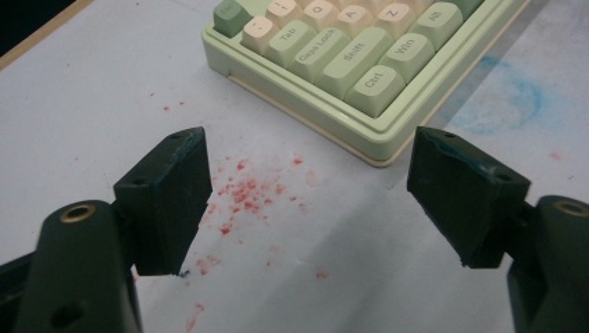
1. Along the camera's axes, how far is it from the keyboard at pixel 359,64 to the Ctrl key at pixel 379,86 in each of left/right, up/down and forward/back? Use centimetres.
Right 0.7cm; down 1.3cm; back 0.9cm.
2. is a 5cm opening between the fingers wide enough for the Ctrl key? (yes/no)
Yes.
